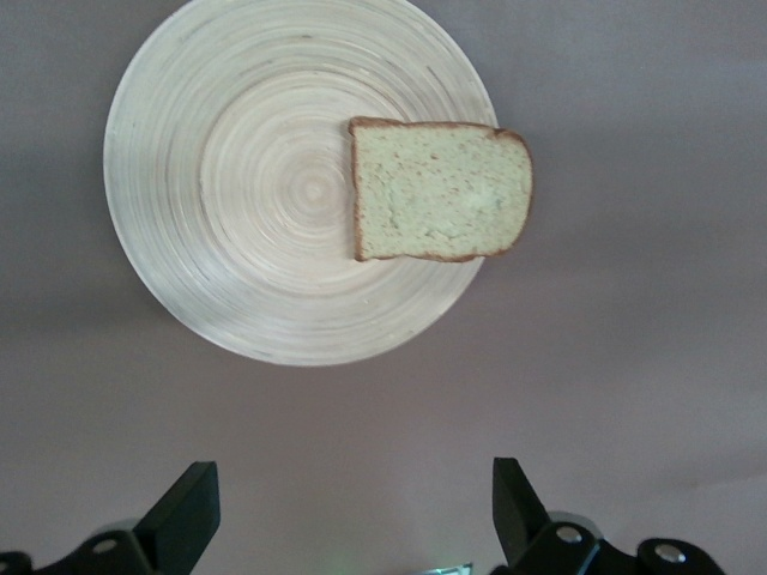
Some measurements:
### Tell me how wide the bread @ (442, 191) is.
Around 0.141 metres

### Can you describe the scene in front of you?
I'm looking down at a plain greyish surface with a round, pale plate that has a swirling ring pattern. A slice of bread with a brown crust rests on the plate, hanging over its right edge. My two dark gripper fingers show at the bottom, with a bit of something shiny and teal at the edge between them.

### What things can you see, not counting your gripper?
A plate, a slice of bread, a greyish surface and a bit of something teal

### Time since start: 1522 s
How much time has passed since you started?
1522 s

